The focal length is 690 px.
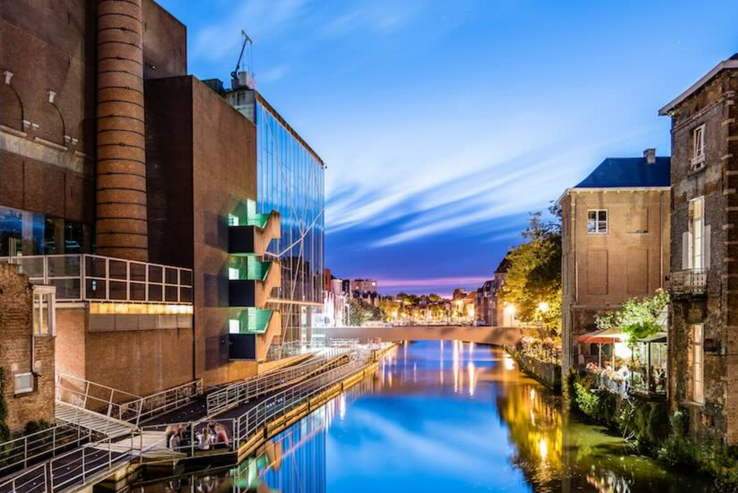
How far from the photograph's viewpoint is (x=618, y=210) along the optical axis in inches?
1477

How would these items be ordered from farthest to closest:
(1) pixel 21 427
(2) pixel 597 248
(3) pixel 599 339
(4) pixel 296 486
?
1. (2) pixel 597 248
2. (3) pixel 599 339
3. (4) pixel 296 486
4. (1) pixel 21 427

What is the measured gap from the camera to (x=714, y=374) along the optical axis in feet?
62.7

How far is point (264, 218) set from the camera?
114 feet

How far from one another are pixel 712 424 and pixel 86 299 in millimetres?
18028

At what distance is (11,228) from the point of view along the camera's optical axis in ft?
72.9

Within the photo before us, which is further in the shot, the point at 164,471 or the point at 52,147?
the point at 52,147

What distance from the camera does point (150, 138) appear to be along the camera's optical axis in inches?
1134

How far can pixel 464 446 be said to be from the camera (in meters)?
28.3

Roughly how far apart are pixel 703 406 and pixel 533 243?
2953 cm

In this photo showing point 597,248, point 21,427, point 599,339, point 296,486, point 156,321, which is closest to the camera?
point 21,427

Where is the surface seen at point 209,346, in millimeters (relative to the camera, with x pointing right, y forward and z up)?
(-6976, 30160, -4358)

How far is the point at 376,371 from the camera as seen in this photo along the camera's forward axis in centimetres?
6166

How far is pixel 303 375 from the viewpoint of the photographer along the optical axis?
41387mm

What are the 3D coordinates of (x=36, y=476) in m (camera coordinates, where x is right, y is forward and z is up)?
(-7.67, 15.82, -5.31)

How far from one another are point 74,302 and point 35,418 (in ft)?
12.6

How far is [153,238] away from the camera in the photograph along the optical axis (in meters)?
28.5

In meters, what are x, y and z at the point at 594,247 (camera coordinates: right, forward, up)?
(11.93, 37.66, 0.00)

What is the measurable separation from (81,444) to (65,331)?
372 cm

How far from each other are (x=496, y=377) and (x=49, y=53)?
41558 mm

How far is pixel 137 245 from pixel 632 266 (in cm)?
2558

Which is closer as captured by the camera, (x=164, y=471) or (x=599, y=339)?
(x=164, y=471)
